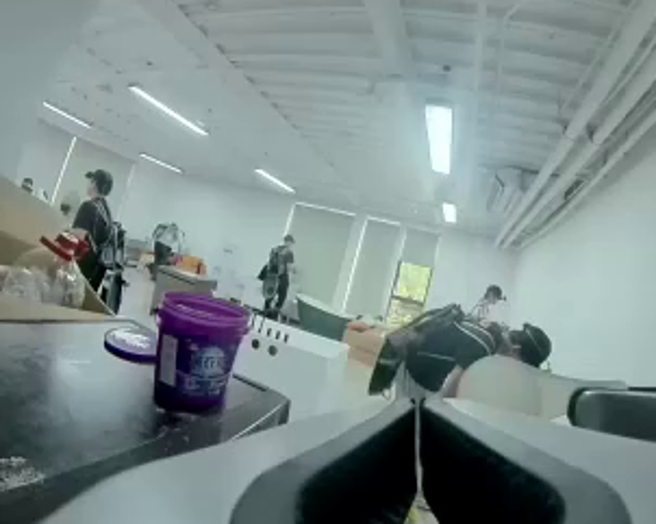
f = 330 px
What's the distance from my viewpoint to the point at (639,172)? 137.3 cm
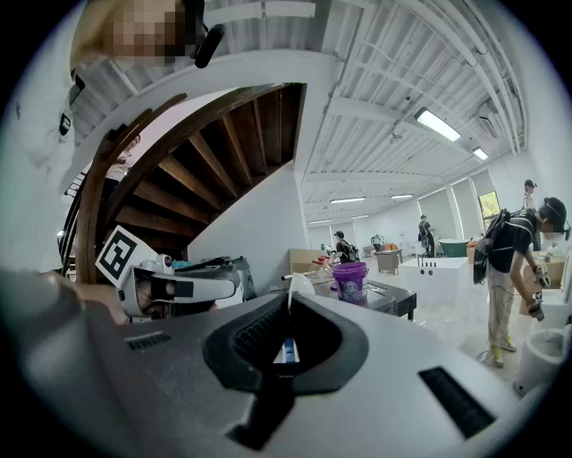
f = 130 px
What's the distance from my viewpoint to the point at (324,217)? 475.8 cm
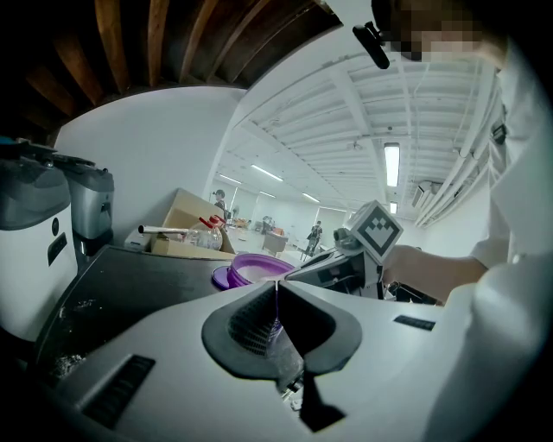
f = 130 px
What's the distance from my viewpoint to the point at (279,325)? 21.3 cm
